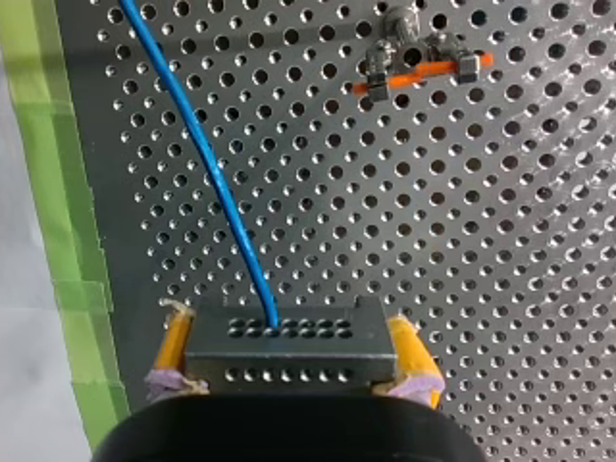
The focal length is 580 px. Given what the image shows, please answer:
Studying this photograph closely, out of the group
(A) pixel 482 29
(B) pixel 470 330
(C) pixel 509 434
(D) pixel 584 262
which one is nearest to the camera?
(A) pixel 482 29

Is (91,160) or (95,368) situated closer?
(91,160)

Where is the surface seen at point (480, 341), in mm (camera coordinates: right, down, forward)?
(116, 75, 394)

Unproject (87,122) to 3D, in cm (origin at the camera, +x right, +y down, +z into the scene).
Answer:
(-13.8, -6.8, 36.1)

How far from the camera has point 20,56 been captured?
13.73 inches

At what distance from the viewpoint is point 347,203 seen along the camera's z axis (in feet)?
1.194

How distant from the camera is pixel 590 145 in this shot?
335 millimetres

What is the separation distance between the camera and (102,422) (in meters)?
0.464

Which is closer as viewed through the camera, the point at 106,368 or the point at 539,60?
the point at 539,60

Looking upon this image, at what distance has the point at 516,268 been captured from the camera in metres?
0.374

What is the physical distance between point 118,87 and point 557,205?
10.68 inches

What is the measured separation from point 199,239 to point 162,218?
0.028 m

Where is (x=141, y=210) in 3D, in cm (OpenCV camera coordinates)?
(-11.1, -1.3, 38.2)

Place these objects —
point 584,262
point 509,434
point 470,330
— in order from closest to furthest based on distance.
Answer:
point 584,262
point 470,330
point 509,434

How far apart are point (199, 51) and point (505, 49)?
0.555 feet

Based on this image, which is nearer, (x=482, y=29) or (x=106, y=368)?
(x=482, y=29)

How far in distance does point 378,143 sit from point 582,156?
0.116 m

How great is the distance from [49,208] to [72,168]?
0.119ft

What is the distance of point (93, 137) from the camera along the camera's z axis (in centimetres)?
36.5

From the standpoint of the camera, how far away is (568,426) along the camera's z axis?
16.29 inches

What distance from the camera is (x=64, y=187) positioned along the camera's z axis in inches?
15.00

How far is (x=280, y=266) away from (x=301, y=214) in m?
0.041

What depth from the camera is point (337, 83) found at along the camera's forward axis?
335 millimetres
